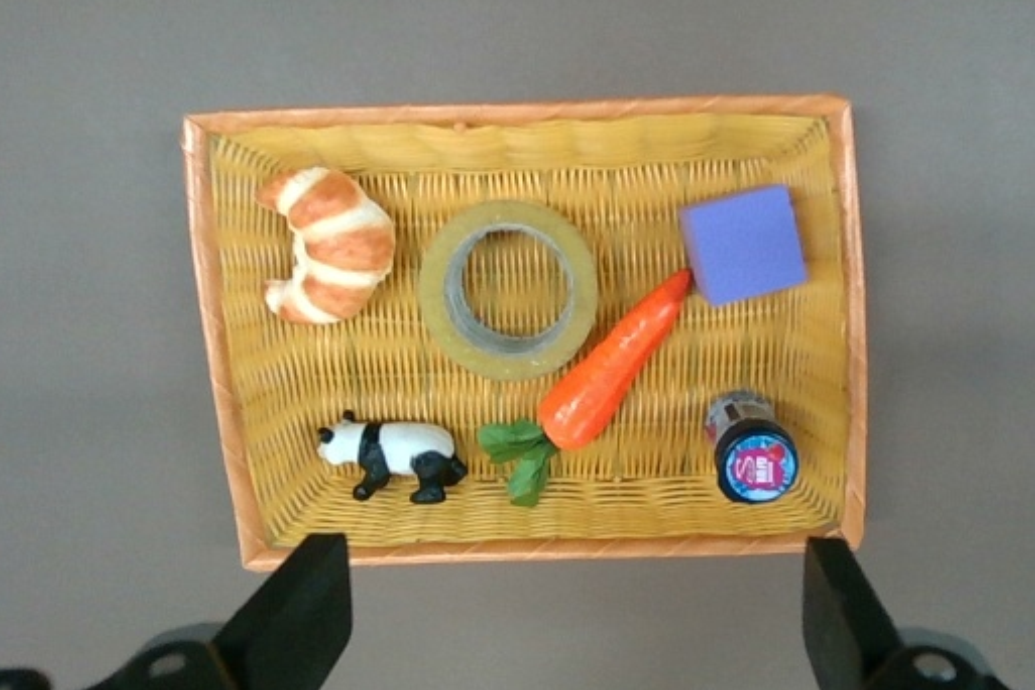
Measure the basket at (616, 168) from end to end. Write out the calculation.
Physical span ≈ 39.8 cm
Edge pixels: (206, 340), (861, 321)
Span in pixels = sqrt((861 - 206)^2 + (340 - 321)^2) = 655 px
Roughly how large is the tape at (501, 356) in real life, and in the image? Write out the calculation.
Physical span ≈ 11.2 cm
Edge pixels: (507, 200), (507, 380)
Span in pixels = 380 - 200 = 180 px
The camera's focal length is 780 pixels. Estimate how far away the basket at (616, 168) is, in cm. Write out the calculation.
Distance from the camera = focal length * physical span / span in pixels = 780 * 39.8 / 655 = 47.4 cm
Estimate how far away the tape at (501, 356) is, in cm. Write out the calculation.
Distance from the camera = focal length * physical span / span in pixels = 780 * 11.2 / 180 = 48.5 cm
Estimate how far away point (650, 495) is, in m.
0.537
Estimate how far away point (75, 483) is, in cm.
54.5
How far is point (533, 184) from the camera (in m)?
0.526
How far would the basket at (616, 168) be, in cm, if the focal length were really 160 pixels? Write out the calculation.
Distance from the camera = focal length * physical span / span in pixels = 160 * 39.8 / 655 = 9.7 cm
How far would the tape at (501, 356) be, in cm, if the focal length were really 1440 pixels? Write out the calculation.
Distance from the camera = focal length * physical span / span in pixels = 1440 * 11.2 / 180 = 89.6 cm
